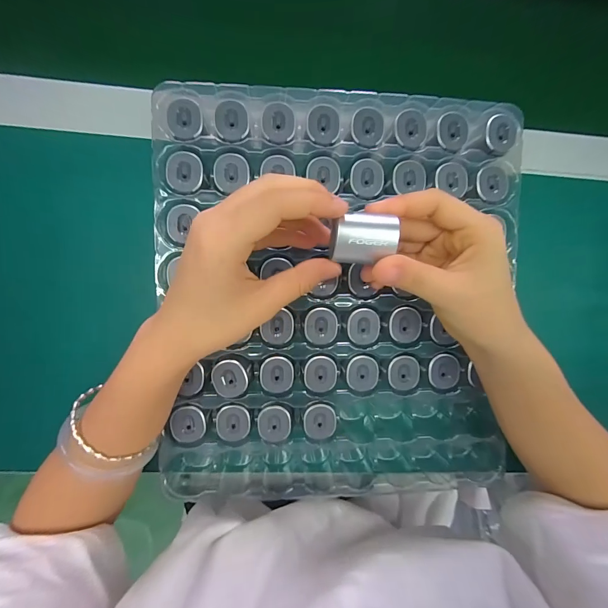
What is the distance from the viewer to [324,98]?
0.253 m

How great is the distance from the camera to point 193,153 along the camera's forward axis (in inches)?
9.73

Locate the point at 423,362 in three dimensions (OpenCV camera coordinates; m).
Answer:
(0.104, 0.051, 0.284)

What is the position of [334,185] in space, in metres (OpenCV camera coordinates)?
(0.024, -0.094, 0.260)

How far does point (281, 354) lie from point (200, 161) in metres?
0.161

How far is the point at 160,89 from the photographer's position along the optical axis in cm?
24.1

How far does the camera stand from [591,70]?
4.259ft

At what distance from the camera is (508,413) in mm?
256

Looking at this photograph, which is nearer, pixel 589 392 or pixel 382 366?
pixel 382 366

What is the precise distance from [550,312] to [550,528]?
279 mm

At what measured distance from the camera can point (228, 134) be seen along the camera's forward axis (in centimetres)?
24.9

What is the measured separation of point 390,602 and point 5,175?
48.3cm

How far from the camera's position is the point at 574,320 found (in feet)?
1.271

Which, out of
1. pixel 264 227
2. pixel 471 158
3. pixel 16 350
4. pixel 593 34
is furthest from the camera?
pixel 593 34

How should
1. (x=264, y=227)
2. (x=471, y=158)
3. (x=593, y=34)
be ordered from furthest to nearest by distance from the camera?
(x=593, y=34) > (x=471, y=158) > (x=264, y=227)

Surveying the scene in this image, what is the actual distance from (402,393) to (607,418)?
263 mm

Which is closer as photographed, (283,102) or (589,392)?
(283,102)

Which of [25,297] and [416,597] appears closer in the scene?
[416,597]

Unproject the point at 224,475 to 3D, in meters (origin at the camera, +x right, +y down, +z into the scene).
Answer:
(-0.067, 0.145, 0.277)

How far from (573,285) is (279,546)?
0.424 metres

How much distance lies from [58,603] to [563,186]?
0.600 meters

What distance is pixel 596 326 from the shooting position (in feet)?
1.190

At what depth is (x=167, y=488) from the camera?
261 millimetres
